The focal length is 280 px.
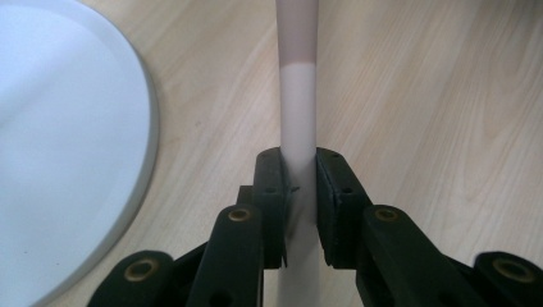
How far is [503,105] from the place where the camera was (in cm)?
18.3

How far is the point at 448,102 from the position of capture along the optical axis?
182 mm

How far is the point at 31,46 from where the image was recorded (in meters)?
0.171

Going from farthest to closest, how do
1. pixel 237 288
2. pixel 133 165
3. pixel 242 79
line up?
pixel 242 79
pixel 133 165
pixel 237 288

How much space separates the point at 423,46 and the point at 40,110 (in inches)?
9.80

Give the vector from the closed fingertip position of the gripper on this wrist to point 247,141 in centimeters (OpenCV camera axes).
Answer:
(-2.4, -1.4, 5.6)

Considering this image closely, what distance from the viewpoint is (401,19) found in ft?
0.657

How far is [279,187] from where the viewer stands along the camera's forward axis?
0.075 meters

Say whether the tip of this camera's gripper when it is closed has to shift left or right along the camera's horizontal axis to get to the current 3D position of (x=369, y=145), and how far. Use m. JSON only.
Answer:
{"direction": "right", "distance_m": 0.050}

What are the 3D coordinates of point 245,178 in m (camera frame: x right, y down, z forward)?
(-0.015, 0.015, 0.162)

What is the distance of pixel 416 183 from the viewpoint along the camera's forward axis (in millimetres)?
165

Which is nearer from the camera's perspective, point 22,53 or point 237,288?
point 237,288

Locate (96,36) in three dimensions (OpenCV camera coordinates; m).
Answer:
(-0.110, -0.074, 0.174)

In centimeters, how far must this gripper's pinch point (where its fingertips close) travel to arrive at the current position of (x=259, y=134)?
6.3

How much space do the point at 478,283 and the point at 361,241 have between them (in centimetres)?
2.5

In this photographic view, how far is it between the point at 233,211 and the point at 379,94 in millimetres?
147

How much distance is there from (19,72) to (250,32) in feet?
0.473

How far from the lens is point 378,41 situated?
0.636 feet

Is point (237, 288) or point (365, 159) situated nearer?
point (237, 288)

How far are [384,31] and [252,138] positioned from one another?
0.124 meters

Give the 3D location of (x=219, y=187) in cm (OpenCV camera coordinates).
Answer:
(-2.9, 2.0, 16.0)

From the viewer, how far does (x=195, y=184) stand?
160 millimetres

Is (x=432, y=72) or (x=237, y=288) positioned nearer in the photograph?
(x=237, y=288)

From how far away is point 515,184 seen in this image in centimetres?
16.7

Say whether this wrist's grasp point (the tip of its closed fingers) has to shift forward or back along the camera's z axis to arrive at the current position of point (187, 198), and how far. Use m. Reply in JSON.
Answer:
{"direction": "forward", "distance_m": 0.045}

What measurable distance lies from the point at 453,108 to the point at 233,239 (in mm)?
182

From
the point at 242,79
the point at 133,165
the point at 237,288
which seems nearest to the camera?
the point at 237,288
